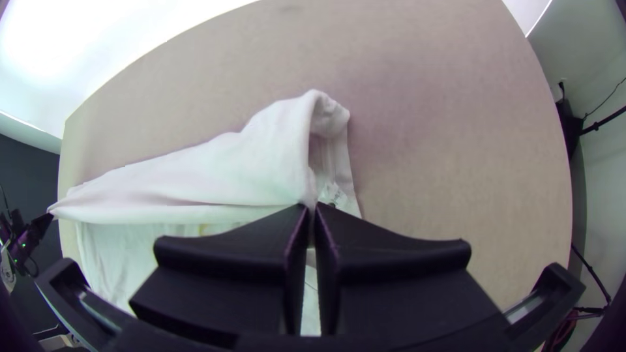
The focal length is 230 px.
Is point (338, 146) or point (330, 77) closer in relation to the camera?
point (338, 146)

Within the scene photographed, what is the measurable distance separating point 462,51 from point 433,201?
6.21 inches

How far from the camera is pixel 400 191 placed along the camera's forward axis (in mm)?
169

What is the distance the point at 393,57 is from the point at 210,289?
0.22 meters

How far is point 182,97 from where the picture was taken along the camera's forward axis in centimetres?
24.7

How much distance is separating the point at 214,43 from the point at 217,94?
0.281 ft

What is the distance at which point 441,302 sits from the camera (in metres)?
0.03

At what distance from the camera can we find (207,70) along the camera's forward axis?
246mm

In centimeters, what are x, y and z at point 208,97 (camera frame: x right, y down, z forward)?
(-11.9, -5.9, 23.5)

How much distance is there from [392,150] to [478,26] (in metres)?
0.20

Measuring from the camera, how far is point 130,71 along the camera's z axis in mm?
310

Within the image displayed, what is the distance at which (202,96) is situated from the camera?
0.782 ft

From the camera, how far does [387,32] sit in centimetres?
20.3

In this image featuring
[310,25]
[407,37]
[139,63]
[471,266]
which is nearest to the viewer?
[471,266]

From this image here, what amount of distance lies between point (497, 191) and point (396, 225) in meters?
0.10

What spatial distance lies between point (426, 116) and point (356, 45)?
3.89 inches

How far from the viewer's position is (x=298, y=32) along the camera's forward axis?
0.23 m

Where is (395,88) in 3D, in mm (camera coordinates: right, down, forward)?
(76, -55, 188)

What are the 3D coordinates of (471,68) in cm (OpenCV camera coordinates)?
(16.2, -8.1, 17.4)

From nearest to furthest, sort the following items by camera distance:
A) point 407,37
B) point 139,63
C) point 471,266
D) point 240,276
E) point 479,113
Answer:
1. point 240,276
2. point 471,266
3. point 479,113
4. point 407,37
5. point 139,63

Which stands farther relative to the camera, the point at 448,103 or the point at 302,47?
the point at 302,47

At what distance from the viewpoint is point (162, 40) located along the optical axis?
303mm

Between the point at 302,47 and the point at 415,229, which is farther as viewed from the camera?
the point at 302,47
